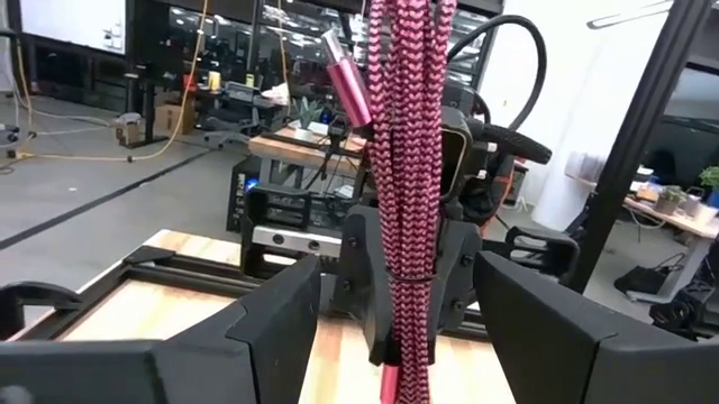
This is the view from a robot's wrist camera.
**Question:** Which one's nearer, pixel x=106, y=39 or pixel x=291, y=220?
A. pixel x=106, y=39 B. pixel x=291, y=220
**Answer:** B

**Question:** What is the distance between the camera and pixel x=35, y=189?
A. 8.0 metres B. 1.5 metres C. 2.6 metres D. 4.6 metres
**Answer:** C

**Question:** Pixel x=677, y=259 closer than pixel x=118, y=208?
A. Yes B. No
**Answer:** B

**Question:** How long would a straight line from pixel x=35, y=189 to pixel x=677, y=259 be?
A. 5.1 metres B. 1.9 metres C. 3.2 metres
**Answer:** A

